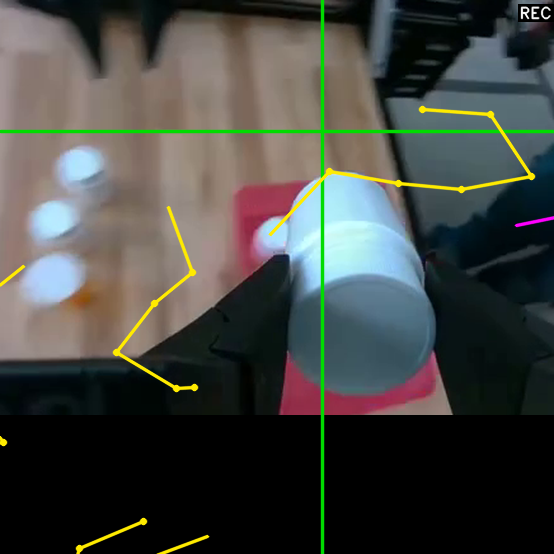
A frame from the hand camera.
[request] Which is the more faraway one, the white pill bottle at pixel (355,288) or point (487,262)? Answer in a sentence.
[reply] Between the white pill bottle at pixel (355,288) and point (487,262), the more distant from the lens is point (487,262).
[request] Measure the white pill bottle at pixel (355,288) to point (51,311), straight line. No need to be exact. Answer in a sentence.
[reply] The Euclidean distance from the white pill bottle at pixel (355,288) to point (51,311) measures 438 millimeters.
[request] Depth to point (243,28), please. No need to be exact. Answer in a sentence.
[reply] Looking through the camera, point (243,28) is about 632 millimeters away.
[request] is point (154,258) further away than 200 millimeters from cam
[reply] yes
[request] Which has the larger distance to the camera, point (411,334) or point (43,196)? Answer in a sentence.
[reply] Of point (411,334) and point (43,196), the more distant from the viewpoint is point (43,196).
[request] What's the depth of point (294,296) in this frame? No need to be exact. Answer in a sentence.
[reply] In this image, the depth of point (294,296) is roughly 95 millimeters.
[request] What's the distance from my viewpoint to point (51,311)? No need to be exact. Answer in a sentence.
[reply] In this image, the depth of point (51,311) is roughly 443 millimeters.
